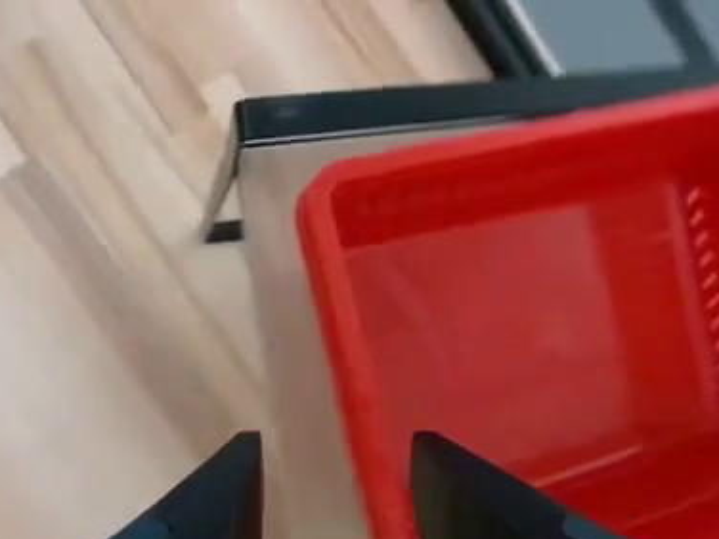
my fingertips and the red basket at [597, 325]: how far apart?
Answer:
Distance is 5.6 inches.
